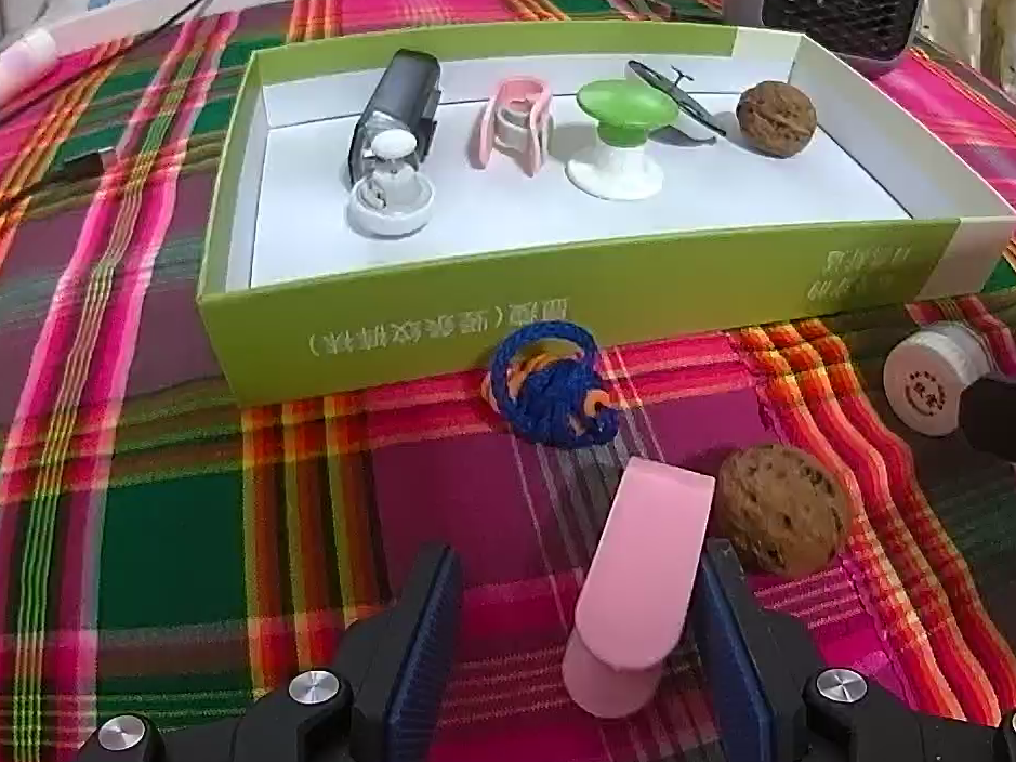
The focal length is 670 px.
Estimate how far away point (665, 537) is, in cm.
11.3
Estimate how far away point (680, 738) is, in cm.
11.1
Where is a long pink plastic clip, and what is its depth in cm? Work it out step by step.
Position in the image: (638, 588)
Opposite edges: (585, 579), (690, 605)
Apparent size = √((690 − 585)² + (605 − 579)²) = 108 px
True size ≈ 1.8 cm
Depth = focal length × true size ÷ apparent size = 670 × 1.8 ÷ 108 = 11.2 cm
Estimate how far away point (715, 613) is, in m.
0.097
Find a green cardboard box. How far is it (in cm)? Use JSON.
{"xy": [575, 302], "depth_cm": 15.2}
